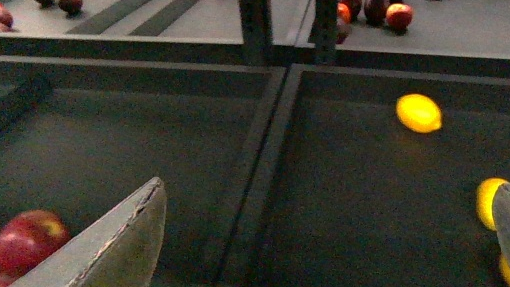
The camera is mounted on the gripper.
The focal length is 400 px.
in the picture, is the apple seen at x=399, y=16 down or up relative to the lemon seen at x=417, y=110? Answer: up
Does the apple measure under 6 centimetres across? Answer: No.
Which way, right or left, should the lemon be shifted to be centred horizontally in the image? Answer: left
